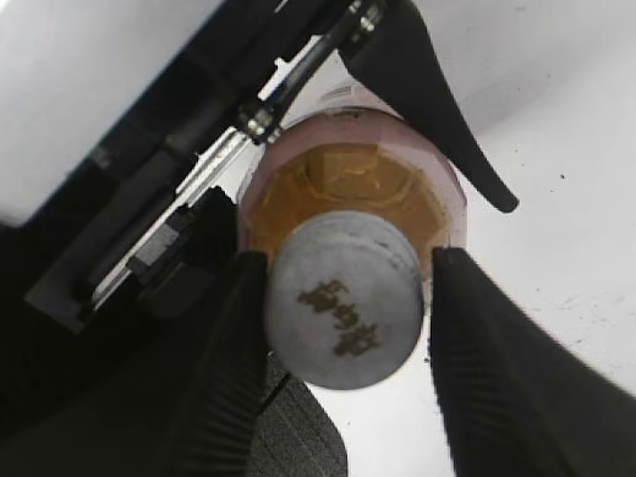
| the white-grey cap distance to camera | 0.104 m |
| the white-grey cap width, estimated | 0.028 m |
